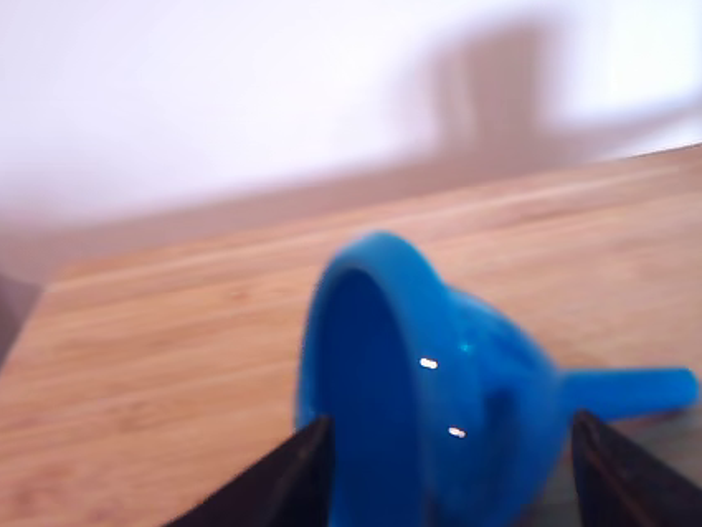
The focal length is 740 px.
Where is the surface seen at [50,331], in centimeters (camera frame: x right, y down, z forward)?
(-11.9, 2.7, 31.5)

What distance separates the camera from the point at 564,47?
449 mm

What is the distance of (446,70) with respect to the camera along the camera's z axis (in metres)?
0.455

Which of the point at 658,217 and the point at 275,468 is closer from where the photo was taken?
the point at 275,468

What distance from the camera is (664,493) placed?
0.095 meters

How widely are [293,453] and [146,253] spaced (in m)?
0.267

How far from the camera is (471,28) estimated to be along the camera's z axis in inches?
17.45

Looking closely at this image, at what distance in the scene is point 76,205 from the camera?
497mm

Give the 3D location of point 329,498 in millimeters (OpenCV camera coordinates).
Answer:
(-3, 39, 124)

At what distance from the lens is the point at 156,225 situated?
0.505 metres

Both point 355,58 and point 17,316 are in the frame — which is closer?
point 355,58

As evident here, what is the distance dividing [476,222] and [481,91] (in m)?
0.168

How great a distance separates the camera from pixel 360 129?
47.3 centimetres

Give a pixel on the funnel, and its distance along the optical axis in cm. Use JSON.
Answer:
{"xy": [431, 433], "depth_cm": 13.5}

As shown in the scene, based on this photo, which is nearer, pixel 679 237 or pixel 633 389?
pixel 633 389

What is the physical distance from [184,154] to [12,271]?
0.144 meters

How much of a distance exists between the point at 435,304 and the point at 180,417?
12.6cm

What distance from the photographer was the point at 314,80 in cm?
45.8
